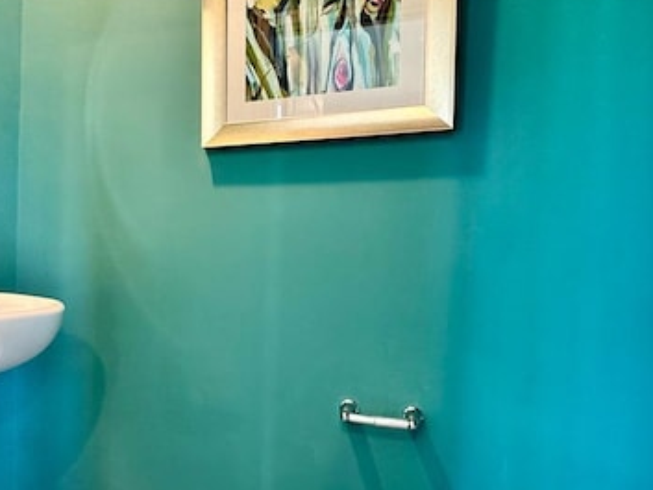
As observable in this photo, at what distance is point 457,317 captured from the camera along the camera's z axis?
1214mm

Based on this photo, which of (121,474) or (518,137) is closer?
(518,137)

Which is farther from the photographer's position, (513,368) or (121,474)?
(121,474)

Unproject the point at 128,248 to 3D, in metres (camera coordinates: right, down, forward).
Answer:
(-0.55, 0.01, 1.42)

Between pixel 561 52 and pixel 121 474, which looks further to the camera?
pixel 121 474

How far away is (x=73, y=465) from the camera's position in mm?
1449

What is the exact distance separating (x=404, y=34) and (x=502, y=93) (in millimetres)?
242

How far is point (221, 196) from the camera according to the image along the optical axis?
4.45 ft

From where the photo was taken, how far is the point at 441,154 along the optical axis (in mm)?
1232

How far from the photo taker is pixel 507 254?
3.92 feet

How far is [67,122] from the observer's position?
1.48 meters

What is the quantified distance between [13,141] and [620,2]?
154cm

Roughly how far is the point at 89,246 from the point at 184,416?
553mm

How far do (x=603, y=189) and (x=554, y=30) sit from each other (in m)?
0.34

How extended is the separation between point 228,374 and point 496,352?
64cm

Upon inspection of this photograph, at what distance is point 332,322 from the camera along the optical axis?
1.28 meters

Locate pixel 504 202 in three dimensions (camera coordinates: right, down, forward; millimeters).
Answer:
(361, -85, 1200)

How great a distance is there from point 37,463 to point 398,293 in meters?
1.20

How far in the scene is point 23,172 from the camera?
1.51 metres

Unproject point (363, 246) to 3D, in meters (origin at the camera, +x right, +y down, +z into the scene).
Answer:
(0.08, 0.01, 1.27)

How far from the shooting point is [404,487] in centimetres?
123
